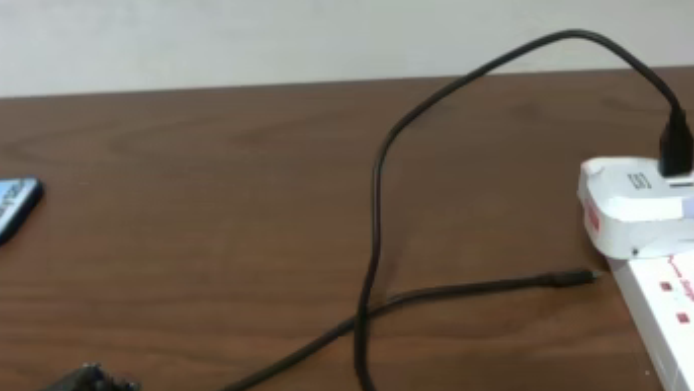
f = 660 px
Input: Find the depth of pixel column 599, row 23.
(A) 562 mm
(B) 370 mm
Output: A
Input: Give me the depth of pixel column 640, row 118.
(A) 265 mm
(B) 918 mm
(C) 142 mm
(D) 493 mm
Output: D
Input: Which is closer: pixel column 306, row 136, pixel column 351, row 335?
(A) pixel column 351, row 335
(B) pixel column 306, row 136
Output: A
